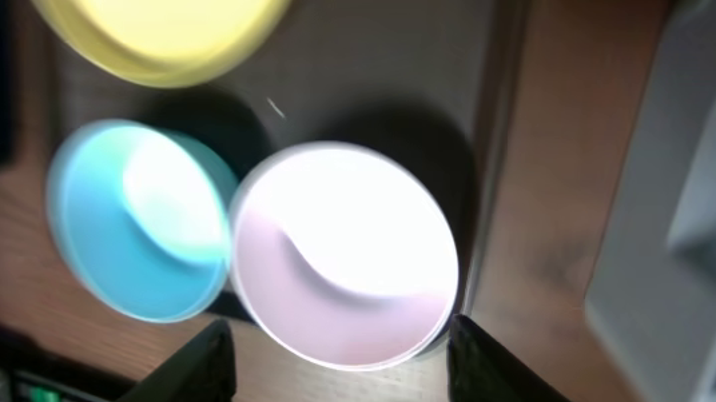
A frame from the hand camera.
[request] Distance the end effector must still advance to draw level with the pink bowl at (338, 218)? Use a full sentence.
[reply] Moving straight along its axis, the tool tip reaches the level of the pink bowl at (338, 218) after 16.0 cm.
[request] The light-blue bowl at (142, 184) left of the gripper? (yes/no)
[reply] Yes
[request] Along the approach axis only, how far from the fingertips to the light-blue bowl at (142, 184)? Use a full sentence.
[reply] Looking down the gripper's axis, the fingertips are behind the light-blue bowl at (142, 184) by 19.7 cm.
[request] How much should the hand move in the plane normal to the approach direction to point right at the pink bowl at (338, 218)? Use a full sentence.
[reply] The alignment correction needed for the pink bowl at (338, 218) in gripper coordinates is 0.3 cm to the right and 4.9 cm down.
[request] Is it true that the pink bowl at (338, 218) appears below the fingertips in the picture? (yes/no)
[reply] No.
